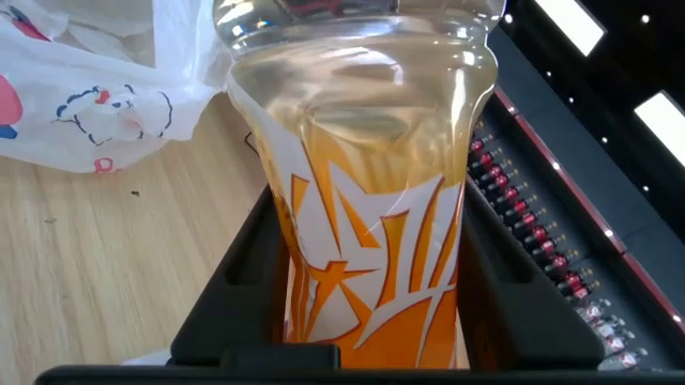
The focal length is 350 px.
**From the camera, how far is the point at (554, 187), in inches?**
71.4 inches, roughly.

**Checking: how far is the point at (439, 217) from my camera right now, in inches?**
It's roughly 3.2 inches from the lens.

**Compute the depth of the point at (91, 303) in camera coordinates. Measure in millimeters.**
I'd say 177 millimeters.

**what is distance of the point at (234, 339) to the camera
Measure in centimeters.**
The point at (234, 339) sits about 6.7 centimeters away.

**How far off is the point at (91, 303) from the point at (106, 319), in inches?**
Straight line: 0.4 inches.

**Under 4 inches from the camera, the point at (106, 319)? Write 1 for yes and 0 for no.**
0

